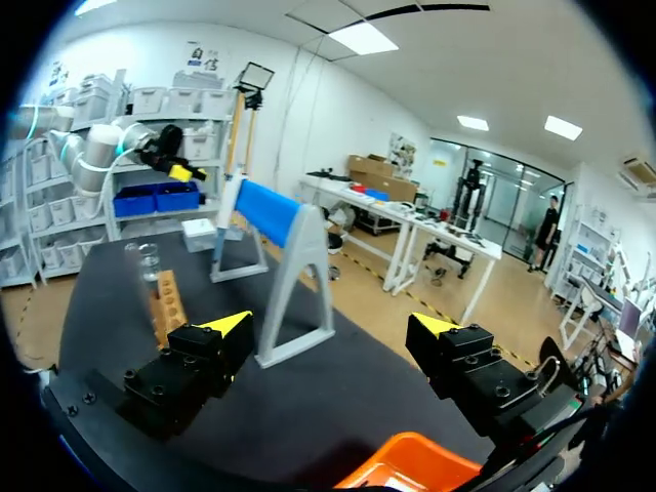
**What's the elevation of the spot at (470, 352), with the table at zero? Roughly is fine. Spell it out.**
twenty-eight centimetres

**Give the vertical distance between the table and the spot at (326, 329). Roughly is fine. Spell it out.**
two centimetres

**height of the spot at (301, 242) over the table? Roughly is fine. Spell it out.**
twenty-two centimetres

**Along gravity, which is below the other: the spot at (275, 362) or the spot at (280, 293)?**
the spot at (275, 362)

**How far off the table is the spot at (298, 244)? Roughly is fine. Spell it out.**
twenty-two centimetres

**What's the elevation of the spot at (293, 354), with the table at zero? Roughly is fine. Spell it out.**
zero centimetres

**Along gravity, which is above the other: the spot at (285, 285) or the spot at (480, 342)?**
the spot at (480, 342)

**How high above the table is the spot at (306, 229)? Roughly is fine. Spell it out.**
twenty-four centimetres

